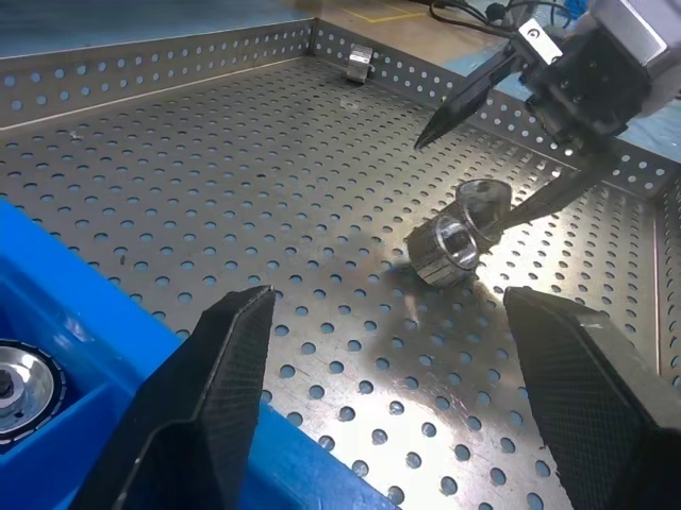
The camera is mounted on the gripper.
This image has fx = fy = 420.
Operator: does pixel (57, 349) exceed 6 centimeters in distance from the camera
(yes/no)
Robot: yes
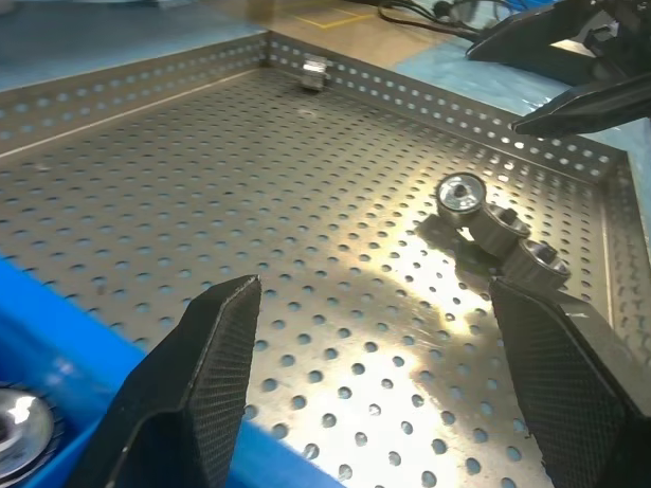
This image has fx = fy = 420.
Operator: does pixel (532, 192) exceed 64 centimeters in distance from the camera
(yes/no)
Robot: no
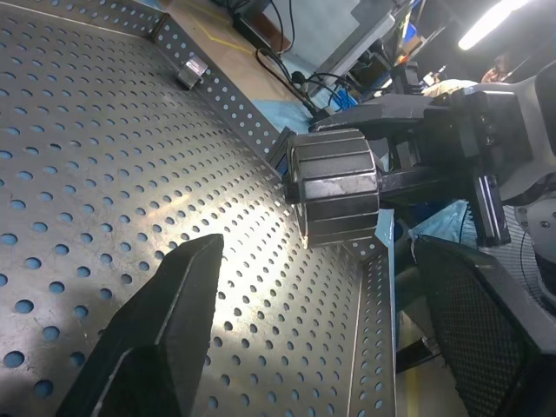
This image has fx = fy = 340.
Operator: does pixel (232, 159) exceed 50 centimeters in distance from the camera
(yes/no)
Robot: no
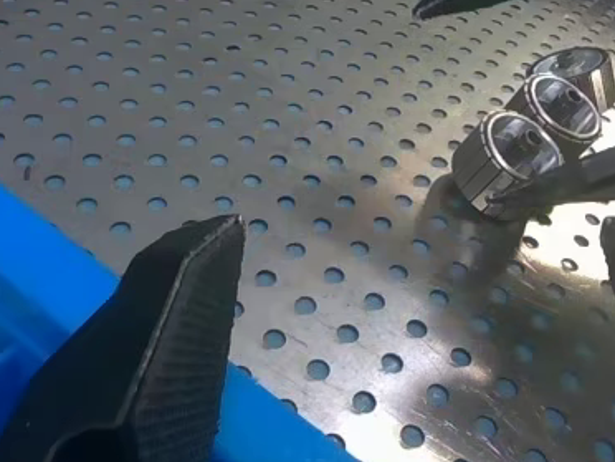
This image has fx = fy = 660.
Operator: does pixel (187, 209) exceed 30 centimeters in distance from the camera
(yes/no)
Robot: no
